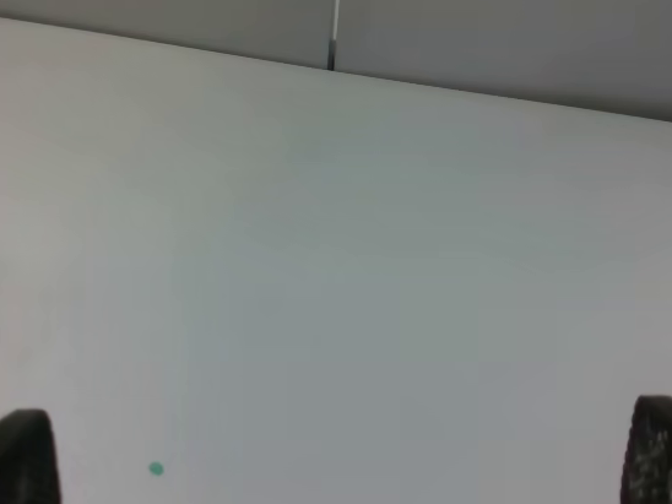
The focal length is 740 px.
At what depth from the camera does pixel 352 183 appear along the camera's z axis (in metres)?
0.564

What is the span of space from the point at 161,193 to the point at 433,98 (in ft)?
0.855

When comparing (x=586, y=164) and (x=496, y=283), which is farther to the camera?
(x=586, y=164)

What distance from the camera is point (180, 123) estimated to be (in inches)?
23.58

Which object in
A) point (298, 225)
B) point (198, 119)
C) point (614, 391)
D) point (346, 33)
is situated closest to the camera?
point (614, 391)

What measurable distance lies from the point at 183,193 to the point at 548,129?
1.023ft

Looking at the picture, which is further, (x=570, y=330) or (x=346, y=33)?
(x=346, y=33)

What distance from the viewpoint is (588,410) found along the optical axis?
438 millimetres

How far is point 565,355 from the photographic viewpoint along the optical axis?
1.528ft

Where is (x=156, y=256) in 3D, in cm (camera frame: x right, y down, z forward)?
(-11.9, 0.3, 49.3)

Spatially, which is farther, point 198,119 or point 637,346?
point 198,119

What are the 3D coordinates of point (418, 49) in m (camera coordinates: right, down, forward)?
(0.076, -0.186, 0.697)

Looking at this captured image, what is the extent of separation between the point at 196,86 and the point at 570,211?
0.323 m

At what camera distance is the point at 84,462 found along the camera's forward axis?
39.0cm

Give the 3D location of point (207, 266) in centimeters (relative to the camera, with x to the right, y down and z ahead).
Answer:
(-8.4, 1.0, 49.0)

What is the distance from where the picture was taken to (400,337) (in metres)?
0.463

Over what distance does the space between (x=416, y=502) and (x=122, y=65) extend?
1.486ft

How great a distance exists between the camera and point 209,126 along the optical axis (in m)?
0.600

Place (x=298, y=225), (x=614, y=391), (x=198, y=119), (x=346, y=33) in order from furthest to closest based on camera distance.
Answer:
1. (x=346, y=33)
2. (x=198, y=119)
3. (x=298, y=225)
4. (x=614, y=391)

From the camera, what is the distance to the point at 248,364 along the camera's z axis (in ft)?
1.440

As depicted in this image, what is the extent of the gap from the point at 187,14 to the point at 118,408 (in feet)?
1.388

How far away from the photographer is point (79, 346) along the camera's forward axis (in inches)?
17.28

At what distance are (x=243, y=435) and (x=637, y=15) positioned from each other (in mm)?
492
